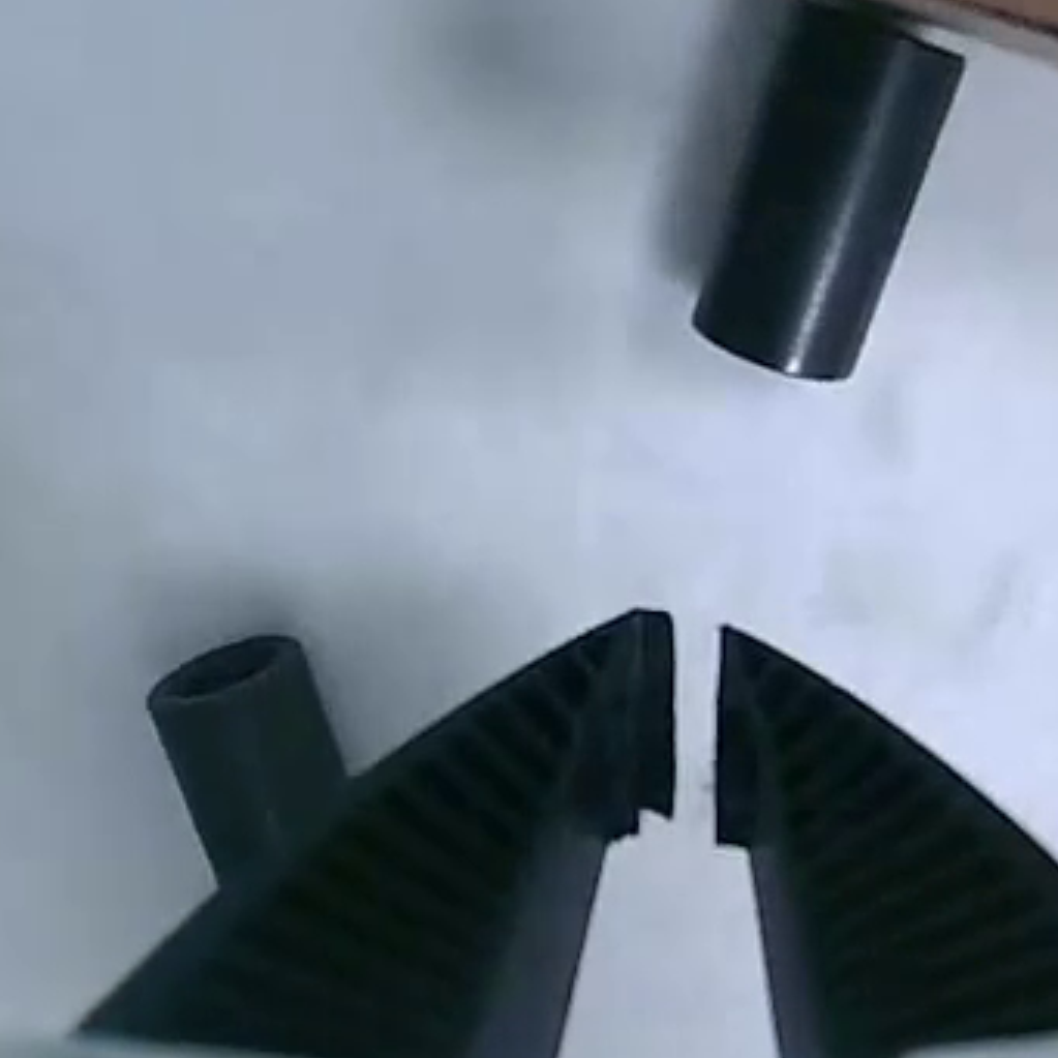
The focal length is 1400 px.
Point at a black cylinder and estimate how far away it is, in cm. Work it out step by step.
Position in the image: (860, 97)
Edges: (761, 365), (886, 21)
Apparent size = √((886 − 761)² + (365 − 21)²) = 366 px
Physical size ≈ 3.7 cm
Distance from the camera = focal length × physical size ÷ apparent size = 1400 × 3.7 ÷ 366 = 14.2 cm
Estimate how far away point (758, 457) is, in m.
0.167
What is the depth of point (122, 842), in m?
0.194
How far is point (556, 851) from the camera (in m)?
0.105
